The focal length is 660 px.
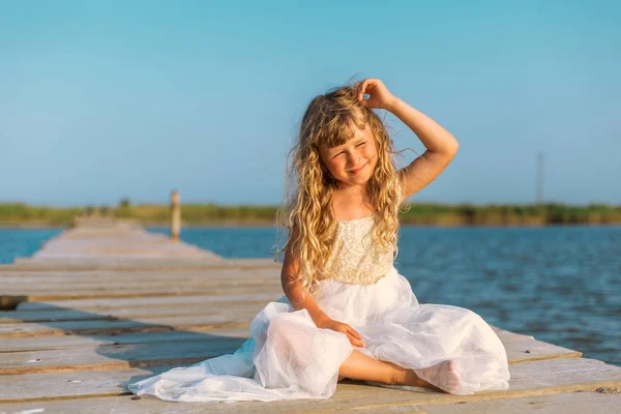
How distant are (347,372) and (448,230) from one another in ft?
117

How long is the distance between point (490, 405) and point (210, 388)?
0.90 metres

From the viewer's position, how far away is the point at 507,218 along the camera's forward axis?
3684 centimetres

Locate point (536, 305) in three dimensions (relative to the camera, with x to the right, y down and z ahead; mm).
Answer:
(2793, 1221, 8203)

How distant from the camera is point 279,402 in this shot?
2.13 meters

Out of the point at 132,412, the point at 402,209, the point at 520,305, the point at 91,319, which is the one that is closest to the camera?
the point at 132,412

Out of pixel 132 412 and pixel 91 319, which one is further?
pixel 91 319

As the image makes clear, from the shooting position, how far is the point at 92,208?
28109 mm

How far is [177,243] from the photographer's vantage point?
11.8 meters

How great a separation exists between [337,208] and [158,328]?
1420mm

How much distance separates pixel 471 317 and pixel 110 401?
1.28 m

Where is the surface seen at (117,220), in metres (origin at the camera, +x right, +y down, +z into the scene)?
(-7.45, 0.54, 25.62)

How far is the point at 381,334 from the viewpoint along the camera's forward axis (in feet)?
8.04

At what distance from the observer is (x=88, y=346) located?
304 centimetres

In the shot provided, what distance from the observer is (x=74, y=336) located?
3264mm

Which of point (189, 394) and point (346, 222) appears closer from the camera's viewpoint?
point (189, 394)

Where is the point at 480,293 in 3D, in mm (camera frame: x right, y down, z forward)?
(2446, 1241, 9539)

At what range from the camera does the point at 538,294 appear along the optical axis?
9.34 m

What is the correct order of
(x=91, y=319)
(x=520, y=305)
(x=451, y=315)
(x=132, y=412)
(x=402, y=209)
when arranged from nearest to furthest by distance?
(x=132, y=412) < (x=451, y=315) < (x=402, y=209) < (x=91, y=319) < (x=520, y=305)

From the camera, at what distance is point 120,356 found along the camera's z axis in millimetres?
2822

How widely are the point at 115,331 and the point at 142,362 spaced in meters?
0.80

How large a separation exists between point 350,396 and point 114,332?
5.46ft
